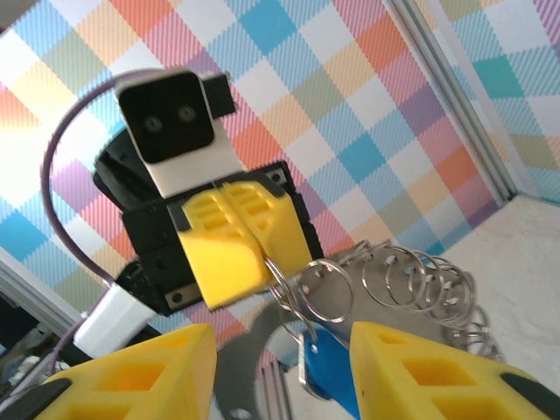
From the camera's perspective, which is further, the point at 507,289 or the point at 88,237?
the point at 88,237

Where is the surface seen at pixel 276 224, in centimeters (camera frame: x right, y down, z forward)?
(0.0, 0.5, 13.7)

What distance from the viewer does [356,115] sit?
0.76m

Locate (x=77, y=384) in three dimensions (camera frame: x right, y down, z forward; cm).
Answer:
(-3.7, 3.2, 6.3)

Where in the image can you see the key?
[328,379]

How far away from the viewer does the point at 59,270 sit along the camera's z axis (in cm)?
77.0

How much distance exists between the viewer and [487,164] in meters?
0.82

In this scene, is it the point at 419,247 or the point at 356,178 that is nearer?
the point at 356,178

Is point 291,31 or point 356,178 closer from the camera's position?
point 291,31

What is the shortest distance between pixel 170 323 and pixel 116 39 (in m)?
0.64

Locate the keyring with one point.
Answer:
(437, 298)

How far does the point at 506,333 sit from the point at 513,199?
374 mm

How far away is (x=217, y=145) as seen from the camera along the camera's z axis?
19.8 centimetres

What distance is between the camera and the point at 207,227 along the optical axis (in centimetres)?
14.4

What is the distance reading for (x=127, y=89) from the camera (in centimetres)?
16.8

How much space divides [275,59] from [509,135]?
52.1 centimetres

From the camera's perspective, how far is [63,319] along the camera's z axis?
31.21 inches

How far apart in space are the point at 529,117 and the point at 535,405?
29.87 inches

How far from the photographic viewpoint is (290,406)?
0.75 metres
